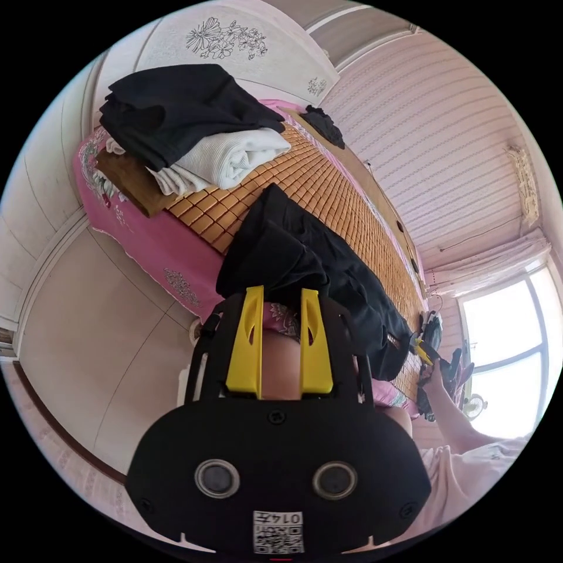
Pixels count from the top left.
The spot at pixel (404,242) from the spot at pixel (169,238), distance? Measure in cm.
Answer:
approximately 174.8 centimetres
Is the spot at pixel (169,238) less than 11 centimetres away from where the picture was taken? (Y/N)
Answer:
N
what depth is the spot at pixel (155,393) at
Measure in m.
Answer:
approximately 0.467 metres
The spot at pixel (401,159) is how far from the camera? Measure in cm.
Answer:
approximately 118.2 centimetres
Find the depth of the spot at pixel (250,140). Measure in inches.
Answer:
approximately 6.7 inches
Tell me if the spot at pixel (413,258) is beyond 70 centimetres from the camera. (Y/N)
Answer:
Y
